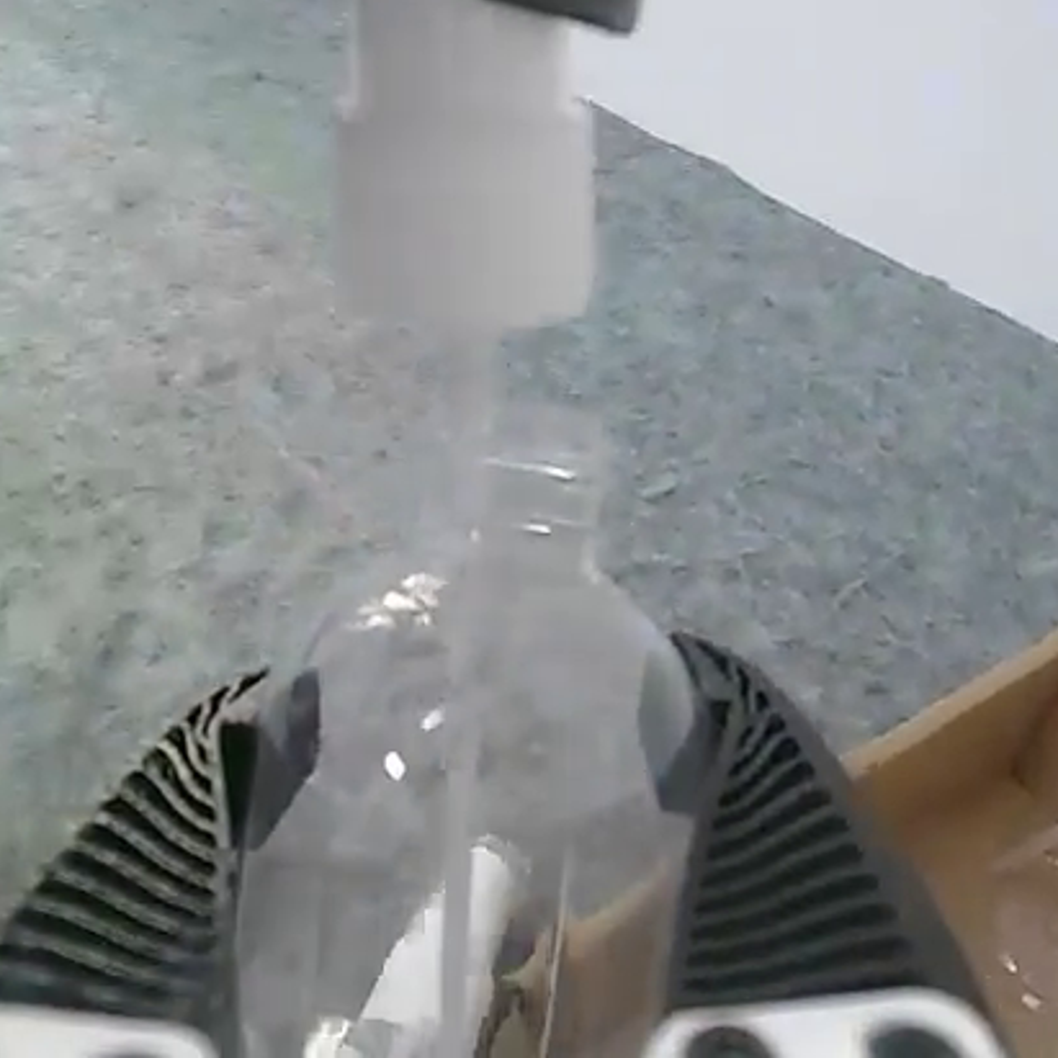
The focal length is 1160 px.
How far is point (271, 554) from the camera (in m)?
0.291
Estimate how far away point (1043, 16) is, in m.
0.379
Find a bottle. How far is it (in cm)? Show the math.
Location: (503, 722)
Opposite edges: (304, 720), (692, 769)
Span in the image = sqrt((692 - 304)^2 + (769 - 720)^2) = 391 px
Actual span: about 3.7 cm
Depth = focal length * actual span / span in the image = 1160 * 3.7 / 391 = 11.0 cm
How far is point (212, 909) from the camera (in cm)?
9.1
